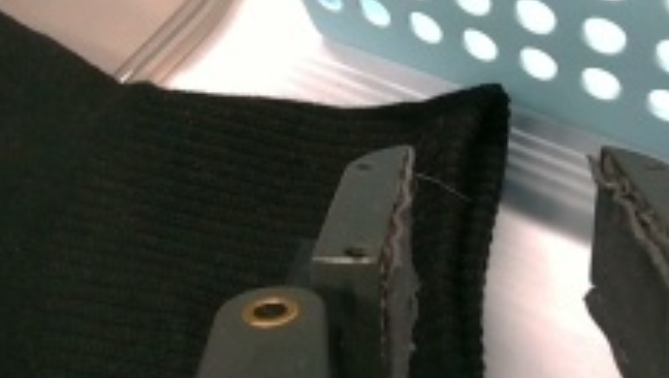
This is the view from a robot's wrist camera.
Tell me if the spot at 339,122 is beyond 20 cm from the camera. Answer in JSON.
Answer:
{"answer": false}
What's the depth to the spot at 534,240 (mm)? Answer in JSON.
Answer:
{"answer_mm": 148}
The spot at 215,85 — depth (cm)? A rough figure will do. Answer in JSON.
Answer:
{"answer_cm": 20}
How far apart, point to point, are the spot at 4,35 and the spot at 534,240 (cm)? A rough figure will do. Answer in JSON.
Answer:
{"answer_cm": 16}
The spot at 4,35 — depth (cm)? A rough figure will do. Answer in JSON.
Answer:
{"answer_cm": 21}
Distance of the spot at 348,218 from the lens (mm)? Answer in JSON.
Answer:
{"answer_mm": 84}
